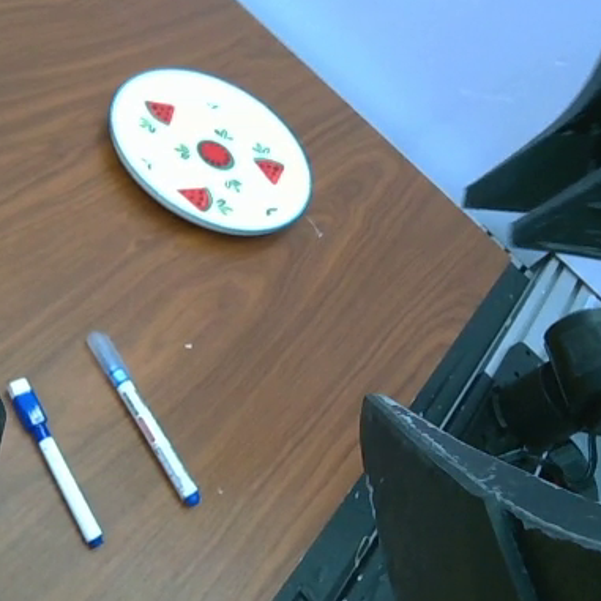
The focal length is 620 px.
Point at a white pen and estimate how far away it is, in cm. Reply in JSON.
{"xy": [104, 354], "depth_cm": 42.6}
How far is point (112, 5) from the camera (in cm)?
67.9
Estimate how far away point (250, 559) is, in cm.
39.9
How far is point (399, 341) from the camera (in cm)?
57.2
